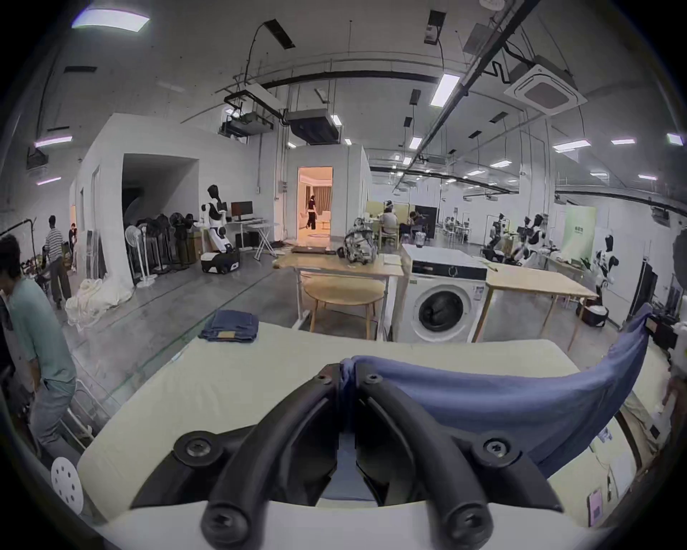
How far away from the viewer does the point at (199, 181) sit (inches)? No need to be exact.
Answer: 137 inches.
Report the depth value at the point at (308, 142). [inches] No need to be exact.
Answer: 200 inches.
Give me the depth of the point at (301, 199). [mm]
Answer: 6522 millimetres.
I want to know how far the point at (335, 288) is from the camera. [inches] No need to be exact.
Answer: 70 inches.
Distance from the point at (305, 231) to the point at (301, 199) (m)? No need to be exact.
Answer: 1.11 metres.
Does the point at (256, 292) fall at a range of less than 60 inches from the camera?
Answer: No.
